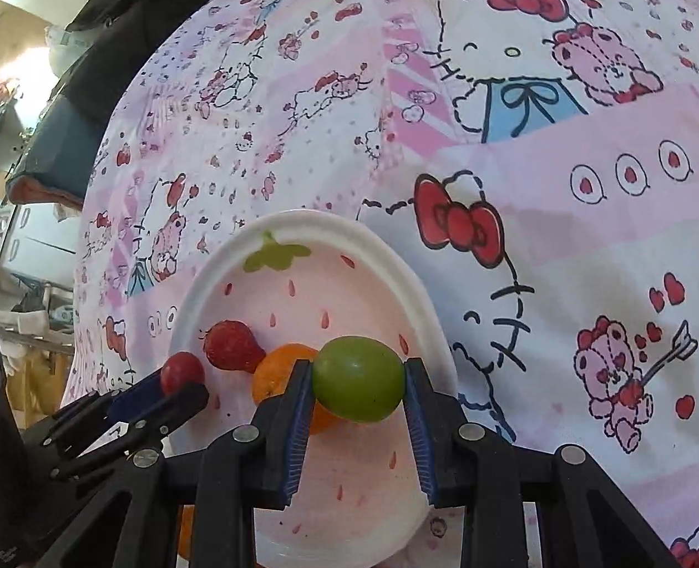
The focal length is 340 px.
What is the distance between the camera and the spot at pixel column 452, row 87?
15.0 centimetres
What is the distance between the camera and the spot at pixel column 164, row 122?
34.6 centimetres
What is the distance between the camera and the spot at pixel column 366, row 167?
17.0 centimetres
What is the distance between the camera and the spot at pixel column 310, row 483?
16.4 centimetres
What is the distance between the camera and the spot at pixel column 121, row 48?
47.9 centimetres
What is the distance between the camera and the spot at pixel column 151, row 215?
30.8 centimetres
